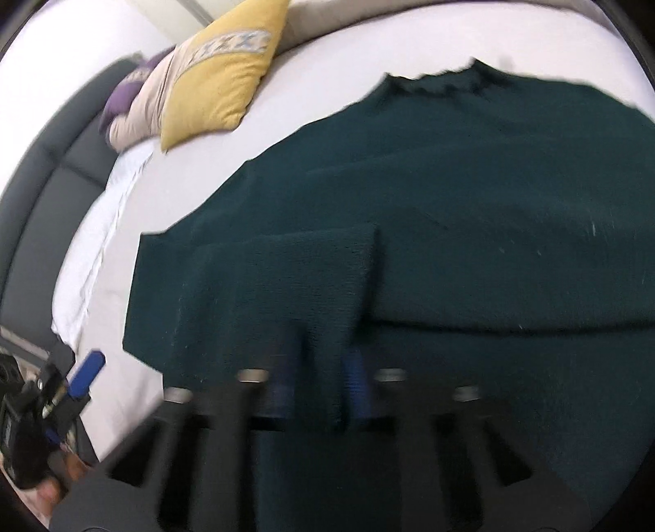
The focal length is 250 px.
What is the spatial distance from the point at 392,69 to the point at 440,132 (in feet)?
0.546

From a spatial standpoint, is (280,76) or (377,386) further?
(280,76)

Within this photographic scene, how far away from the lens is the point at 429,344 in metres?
0.089

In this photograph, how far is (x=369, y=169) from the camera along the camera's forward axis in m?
0.138

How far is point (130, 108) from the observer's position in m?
0.699

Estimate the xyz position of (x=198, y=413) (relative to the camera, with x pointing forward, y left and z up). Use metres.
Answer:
(0.056, 0.032, -0.040)

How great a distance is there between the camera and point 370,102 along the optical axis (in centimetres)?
17.5

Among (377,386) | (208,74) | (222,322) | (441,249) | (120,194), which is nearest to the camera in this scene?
(377,386)

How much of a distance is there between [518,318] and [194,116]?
61.8 cm

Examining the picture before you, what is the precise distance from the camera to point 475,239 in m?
0.093

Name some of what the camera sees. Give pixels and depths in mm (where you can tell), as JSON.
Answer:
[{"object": "dark headboard", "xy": [41, 196]}, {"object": "sweater", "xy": [491, 184], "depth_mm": 95}]

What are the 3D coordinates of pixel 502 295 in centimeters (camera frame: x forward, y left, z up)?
(7.7, -7.3, -1.0)

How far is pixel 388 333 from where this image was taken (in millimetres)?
101

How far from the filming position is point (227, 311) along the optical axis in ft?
0.454

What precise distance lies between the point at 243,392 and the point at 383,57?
368 mm

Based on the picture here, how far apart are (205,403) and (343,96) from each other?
0.285 meters

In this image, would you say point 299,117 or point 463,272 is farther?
point 299,117

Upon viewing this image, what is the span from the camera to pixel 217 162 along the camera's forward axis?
1.017ft
